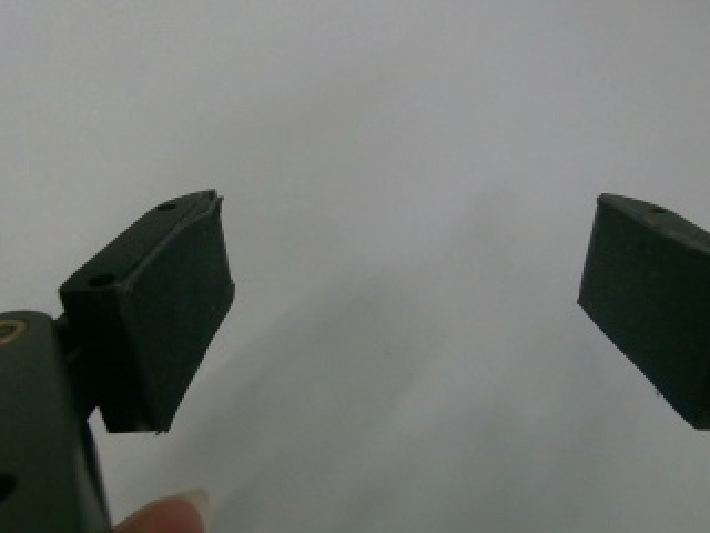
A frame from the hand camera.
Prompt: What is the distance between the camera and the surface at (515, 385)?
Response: Maybe 5.1 in.

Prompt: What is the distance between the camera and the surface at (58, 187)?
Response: Maybe 5.8 in.

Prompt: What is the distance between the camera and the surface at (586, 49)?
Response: Maybe 6.9 in.

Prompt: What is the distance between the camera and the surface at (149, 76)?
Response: Maybe 6.5 in.

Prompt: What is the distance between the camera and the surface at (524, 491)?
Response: Maybe 4.8 in.

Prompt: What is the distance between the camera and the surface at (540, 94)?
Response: Maybe 6.6 in.

